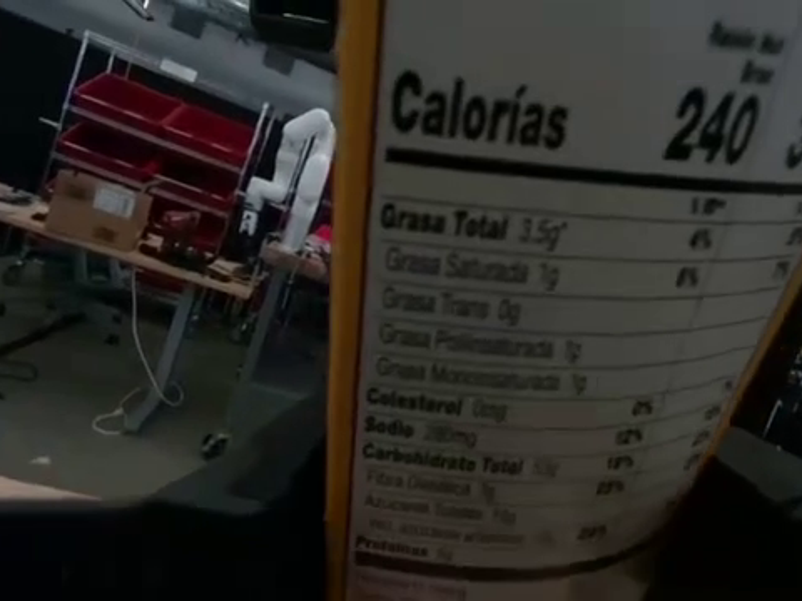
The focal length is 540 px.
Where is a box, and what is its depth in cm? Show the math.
Position in the image: (99, 211)
Opposite edges: (91, 240), (106, 182)
Size in the image = √((106 − 91)² + (240 − 182)²) = 60 px
Actual size ≈ 24.1 cm
Distance = focal length × actual size / size in the image = 540 × 24.1 / 60 = 216.9 cm
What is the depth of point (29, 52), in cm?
331.3
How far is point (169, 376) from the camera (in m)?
2.631
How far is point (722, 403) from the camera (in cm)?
6.4
